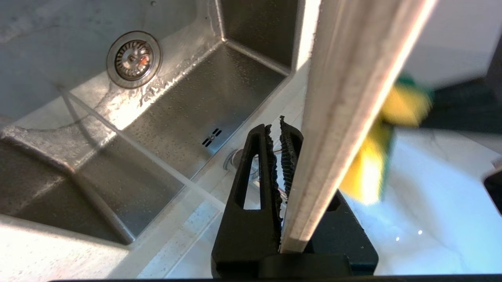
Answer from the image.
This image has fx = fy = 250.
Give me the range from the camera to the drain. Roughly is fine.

19 inches from the camera.

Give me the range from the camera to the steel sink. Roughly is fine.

24 inches from the camera.

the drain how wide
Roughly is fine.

My estimate is 4 inches.

